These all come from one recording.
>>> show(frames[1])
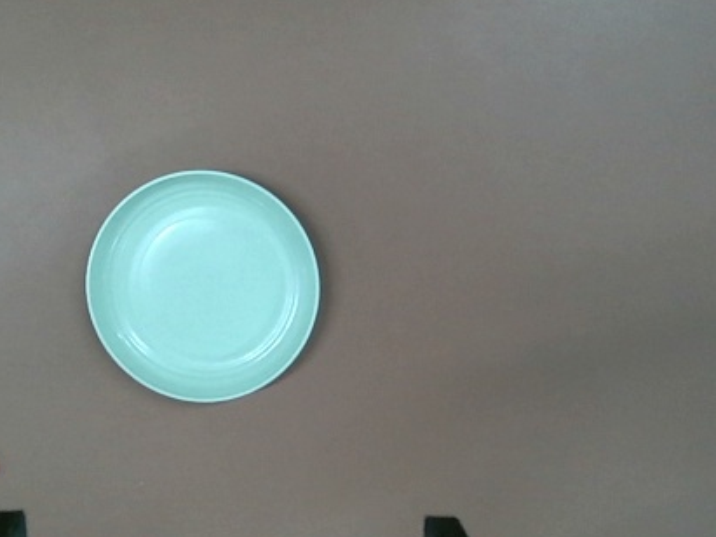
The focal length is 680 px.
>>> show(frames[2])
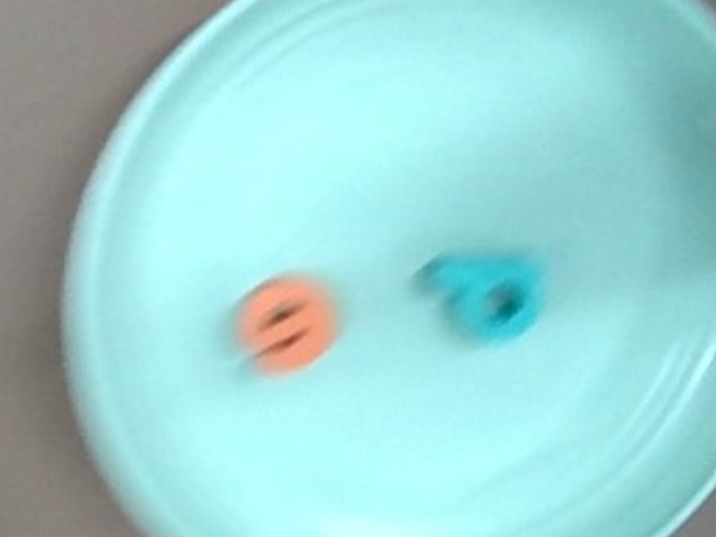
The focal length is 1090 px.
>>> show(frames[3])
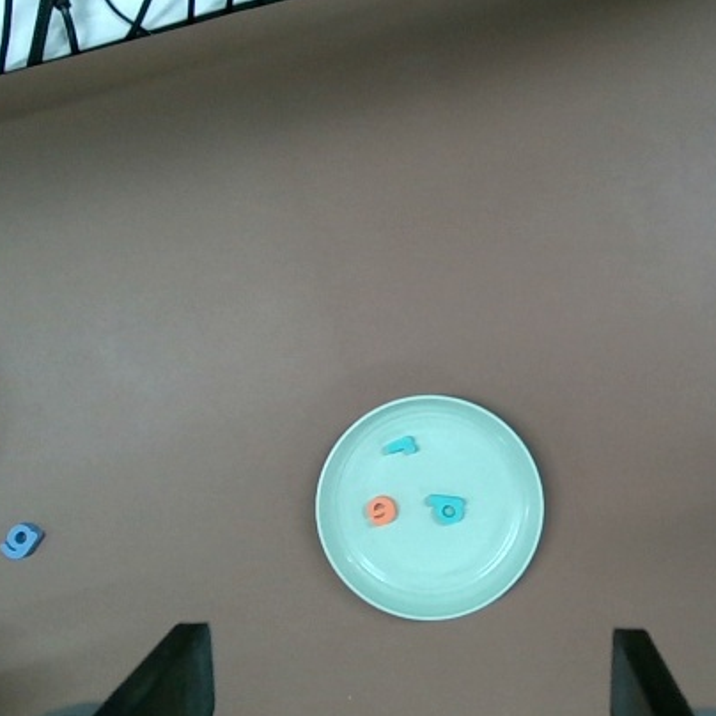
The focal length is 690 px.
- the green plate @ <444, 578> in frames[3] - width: 20.0 centimetres
